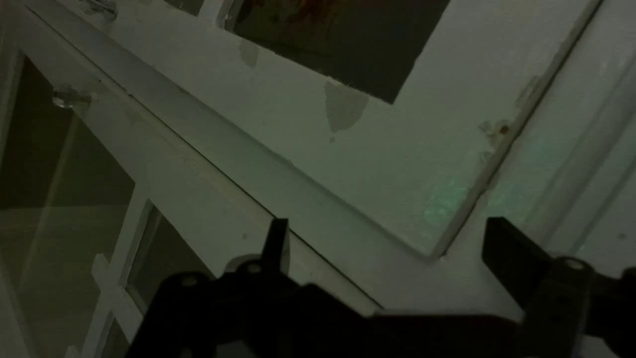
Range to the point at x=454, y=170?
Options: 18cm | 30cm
18cm
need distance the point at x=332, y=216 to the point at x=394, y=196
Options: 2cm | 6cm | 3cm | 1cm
6cm
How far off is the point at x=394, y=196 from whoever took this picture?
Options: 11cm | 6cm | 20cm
20cm
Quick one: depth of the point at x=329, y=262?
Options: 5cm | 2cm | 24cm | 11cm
24cm
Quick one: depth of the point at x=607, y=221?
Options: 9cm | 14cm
14cm
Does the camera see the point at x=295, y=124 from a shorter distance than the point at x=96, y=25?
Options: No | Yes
Yes
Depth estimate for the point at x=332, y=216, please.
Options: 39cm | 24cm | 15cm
24cm
